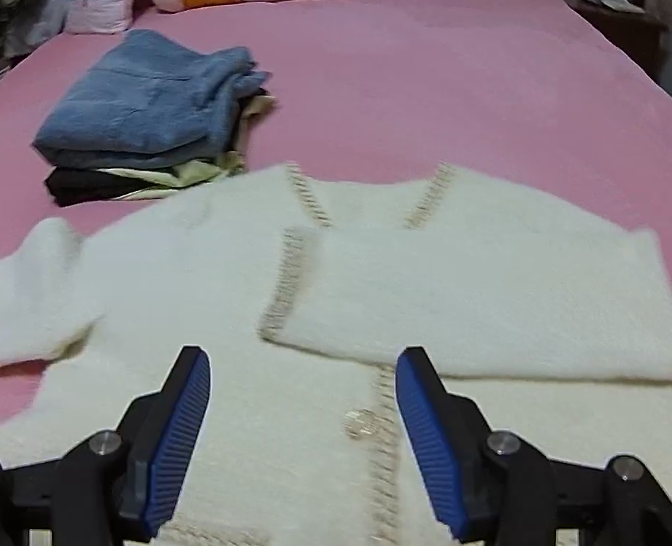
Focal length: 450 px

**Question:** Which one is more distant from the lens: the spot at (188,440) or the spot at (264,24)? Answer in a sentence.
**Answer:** Given the spot at (188,440) and the spot at (264,24), the farther one from the lens is the spot at (264,24).

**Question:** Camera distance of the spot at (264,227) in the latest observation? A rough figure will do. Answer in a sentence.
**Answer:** Seen from the camera, the spot at (264,227) in the latest observation lies at a depth of 457 millimeters.

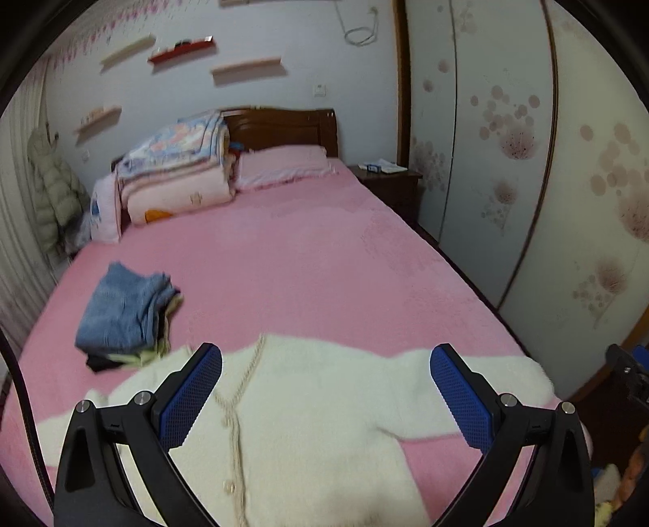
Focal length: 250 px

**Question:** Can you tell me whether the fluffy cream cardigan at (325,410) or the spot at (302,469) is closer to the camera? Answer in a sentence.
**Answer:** Of the fluffy cream cardigan at (325,410) and the spot at (302,469), the shallower in depth is the spot at (302,469).

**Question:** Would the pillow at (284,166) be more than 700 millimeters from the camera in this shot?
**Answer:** Yes

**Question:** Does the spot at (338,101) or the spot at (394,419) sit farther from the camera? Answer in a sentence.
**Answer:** Of the pair the spot at (338,101) and the spot at (394,419), the one farther out is the spot at (338,101).

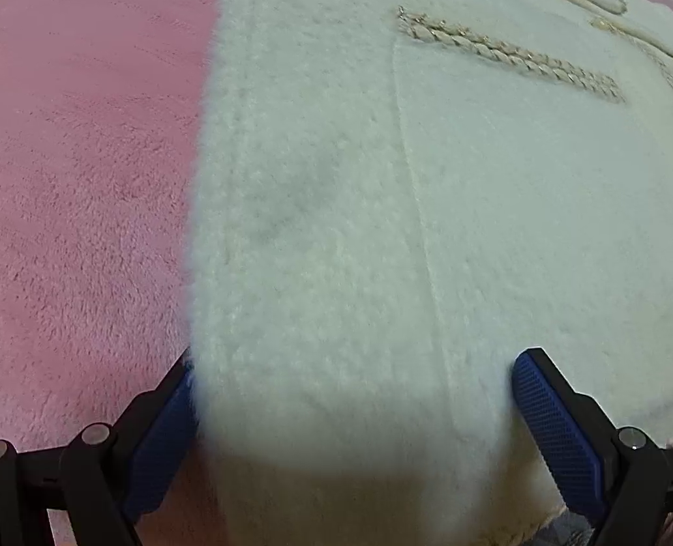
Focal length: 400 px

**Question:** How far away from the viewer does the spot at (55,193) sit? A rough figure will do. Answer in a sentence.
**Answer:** Along the camera's viewing axis, the spot at (55,193) is 118 millimeters out.

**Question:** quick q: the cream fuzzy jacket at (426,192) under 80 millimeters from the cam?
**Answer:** No

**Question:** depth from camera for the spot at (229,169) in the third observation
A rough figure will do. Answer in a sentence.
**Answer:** The camera is separated from the spot at (229,169) in the third observation by 117 millimeters.

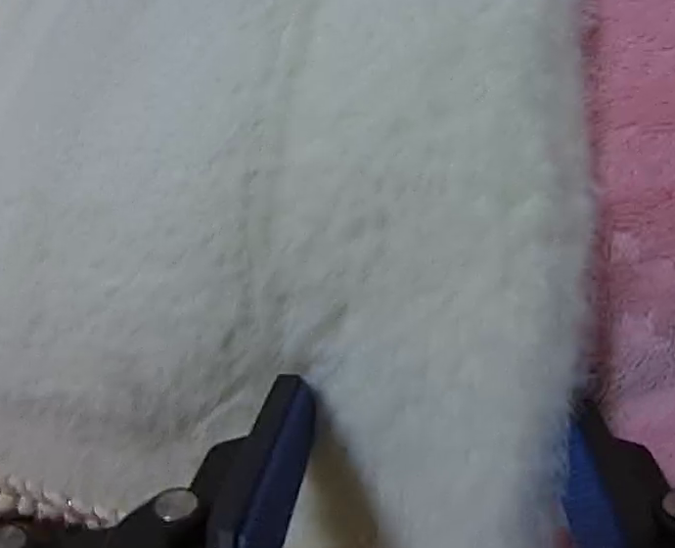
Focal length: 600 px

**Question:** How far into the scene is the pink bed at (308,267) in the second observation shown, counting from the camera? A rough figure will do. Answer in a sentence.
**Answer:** The picture puts the pink bed at (308,267) in the second observation shown at a depth of 737 millimeters.

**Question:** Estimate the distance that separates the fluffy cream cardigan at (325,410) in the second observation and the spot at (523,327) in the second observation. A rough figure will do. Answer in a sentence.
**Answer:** The estimated distance from the spot at (523,327) in the second observation to the fluffy cream cardigan at (325,410) in the second observation is 1220 millimeters.

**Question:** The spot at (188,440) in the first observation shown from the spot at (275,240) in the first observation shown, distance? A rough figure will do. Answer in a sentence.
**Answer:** The straight-line distance between the spot at (188,440) in the first observation shown and the spot at (275,240) in the first observation shown is 356 millimeters.

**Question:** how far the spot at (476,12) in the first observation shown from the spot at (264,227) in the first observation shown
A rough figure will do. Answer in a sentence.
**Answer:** The actual distance between the spot at (476,12) in the first observation shown and the spot at (264,227) in the first observation shown is close to 959 millimeters.

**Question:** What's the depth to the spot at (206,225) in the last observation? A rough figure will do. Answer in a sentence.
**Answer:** The spot at (206,225) in the last observation sits 124 millimeters from the camera.

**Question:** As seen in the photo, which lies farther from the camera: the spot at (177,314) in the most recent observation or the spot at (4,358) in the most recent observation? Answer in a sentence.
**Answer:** Of the spot at (177,314) in the most recent observation and the spot at (4,358) in the most recent observation, the camera is farther from the spot at (4,358) in the most recent observation.

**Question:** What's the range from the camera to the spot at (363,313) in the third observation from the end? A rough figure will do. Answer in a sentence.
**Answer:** Relative to the camera, the spot at (363,313) in the third observation from the end sits at a depth of 578 millimeters.

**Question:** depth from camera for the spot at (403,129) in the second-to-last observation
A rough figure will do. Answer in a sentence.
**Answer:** Looking through the camera, the spot at (403,129) in the second-to-last observation is about 132 millimeters away.

